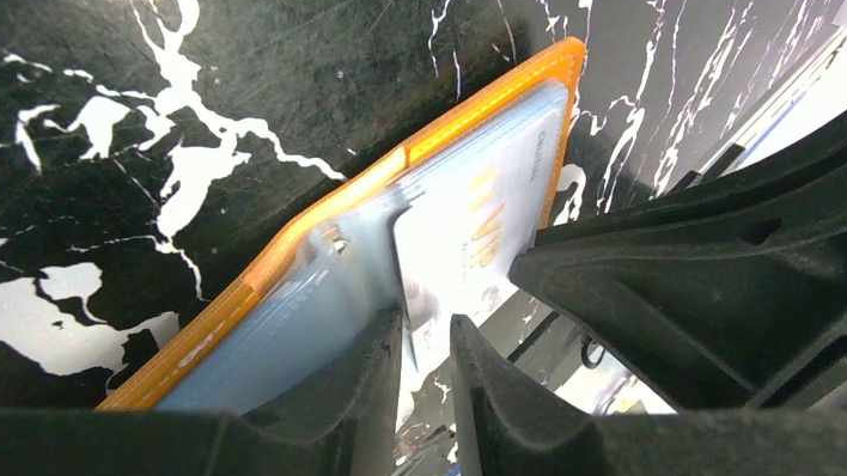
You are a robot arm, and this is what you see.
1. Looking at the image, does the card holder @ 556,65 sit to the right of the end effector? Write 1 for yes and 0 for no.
1
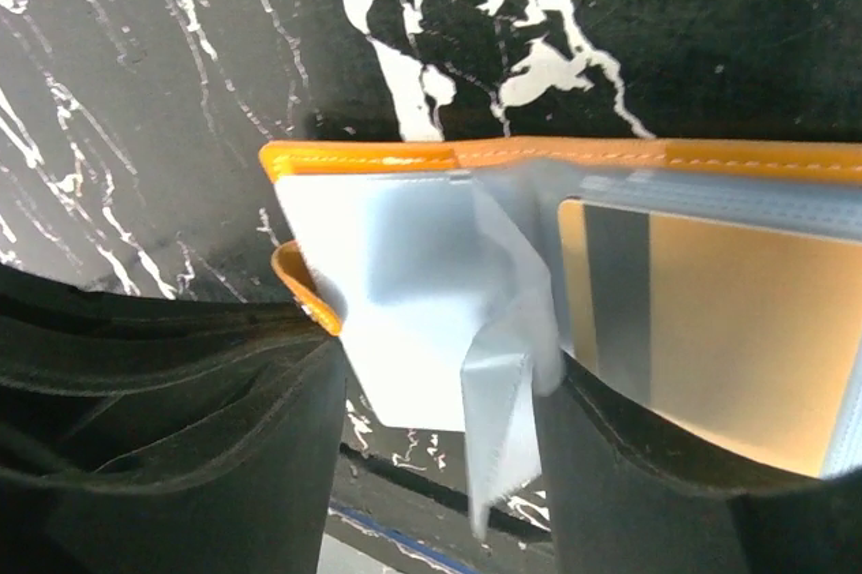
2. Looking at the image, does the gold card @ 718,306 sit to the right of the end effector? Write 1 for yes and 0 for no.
1
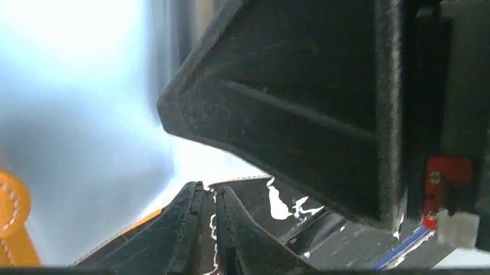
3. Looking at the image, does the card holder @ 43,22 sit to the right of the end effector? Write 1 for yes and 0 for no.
0
